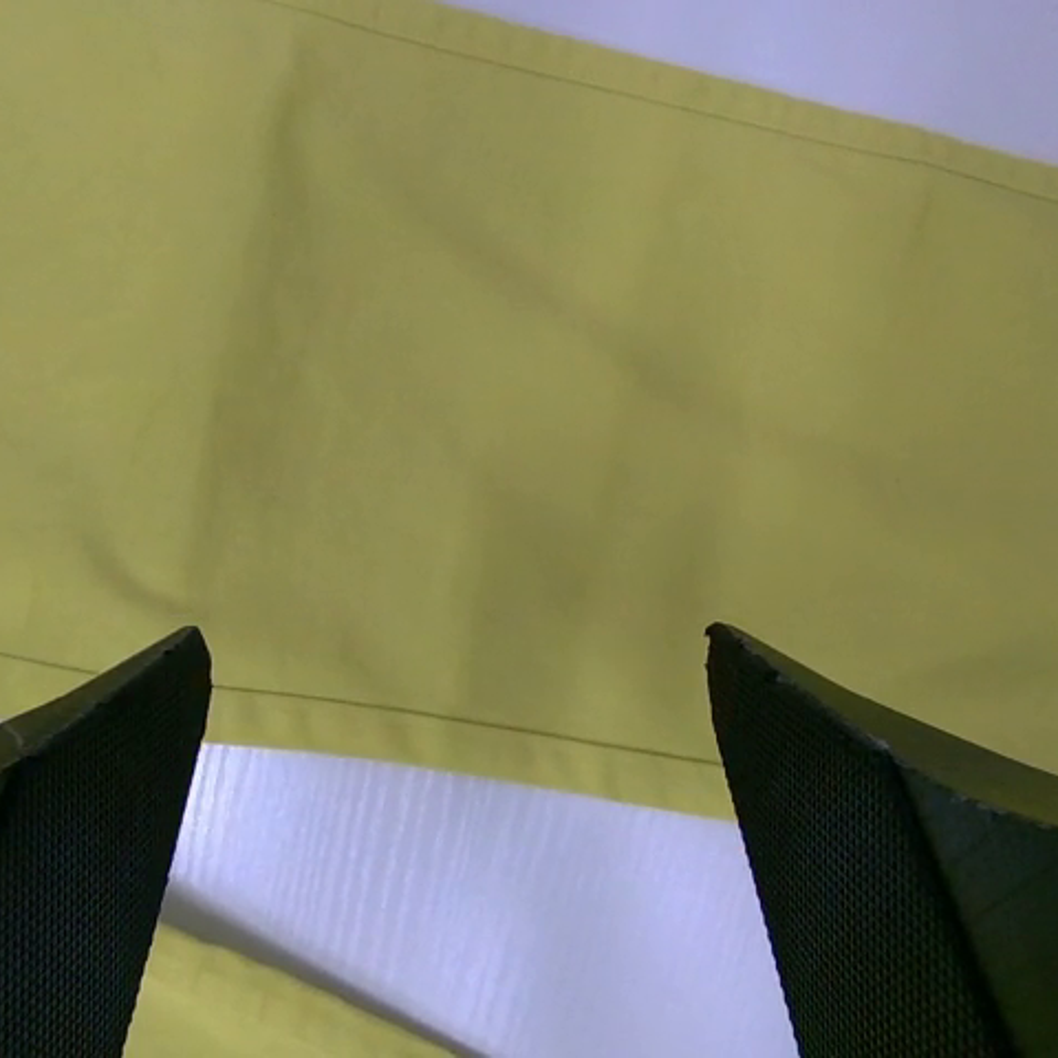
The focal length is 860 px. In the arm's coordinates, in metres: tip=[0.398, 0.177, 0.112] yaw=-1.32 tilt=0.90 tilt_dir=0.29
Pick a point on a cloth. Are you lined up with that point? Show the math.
Cloth: at (448, 358)
Going straight down, the gripper lands at: (475, 617)
Offset right in the picture ≈ -0.008 m
Offset up in the picture ≈ 0.074 m
Picture right, in the arm's axes = (cos(yaw), sin(yaw)) = (cos(-1.32), sin(-1.32)) = (0.248, -0.969)
Picture up, in the arm's axes = (-sin(yaw), cos(yaw)) = (0.969, 0.248)
Move = offset right * picture right + offset up * picture up = -0.008 * (0.248, -0.969) + 0.074 * (0.969, 0.248) = (0.070, 0.026) m
Goal = tip + move = (0.398, 0.177) + (0.070, 0.026) = (0.468, 0.203) m
Distance to move = sqrt(0.070^2 + 0.026^2) = 0.075 m
Lined up (within 0.02 m)? 0.075 >= 0.02, so no
